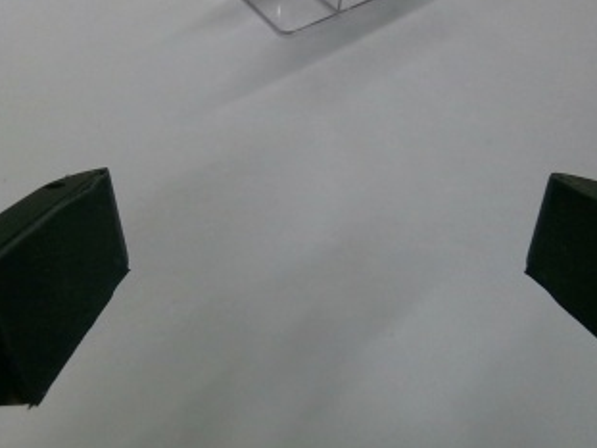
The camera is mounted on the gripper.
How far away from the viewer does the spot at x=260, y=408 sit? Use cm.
15.3 centimetres.
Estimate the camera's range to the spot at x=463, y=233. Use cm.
19.3 centimetres.
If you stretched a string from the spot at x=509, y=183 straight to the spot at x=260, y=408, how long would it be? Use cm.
15.9 centimetres.
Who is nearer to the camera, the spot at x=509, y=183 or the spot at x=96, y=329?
The spot at x=96, y=329.
